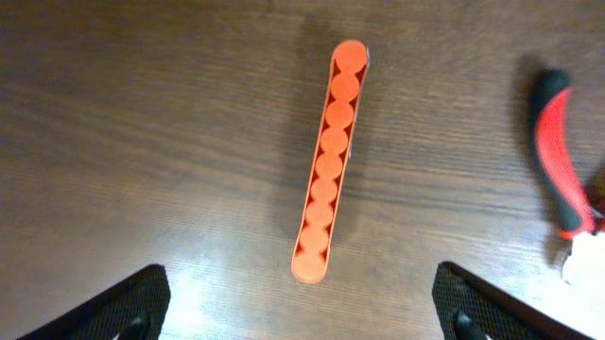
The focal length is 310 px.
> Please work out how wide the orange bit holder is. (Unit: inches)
0.6 inches.
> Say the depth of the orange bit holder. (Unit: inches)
5.3 inches.
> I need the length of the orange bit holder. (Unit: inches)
4.8 inches.
